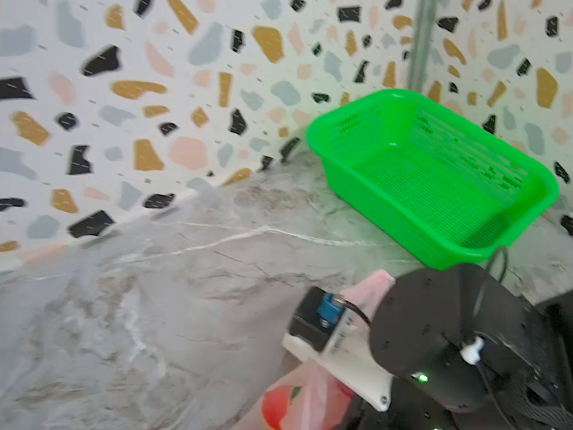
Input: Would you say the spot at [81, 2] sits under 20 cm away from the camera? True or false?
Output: False.
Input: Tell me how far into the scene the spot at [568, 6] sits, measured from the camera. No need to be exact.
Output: 56 cm.
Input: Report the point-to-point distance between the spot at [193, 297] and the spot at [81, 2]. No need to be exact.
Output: 34 cm.
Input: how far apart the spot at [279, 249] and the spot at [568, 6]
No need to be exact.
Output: 57 cm.
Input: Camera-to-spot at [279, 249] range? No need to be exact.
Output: 61 cm.
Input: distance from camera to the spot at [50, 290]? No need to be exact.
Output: 59 cm.
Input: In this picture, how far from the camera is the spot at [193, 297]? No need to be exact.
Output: 56 cm.
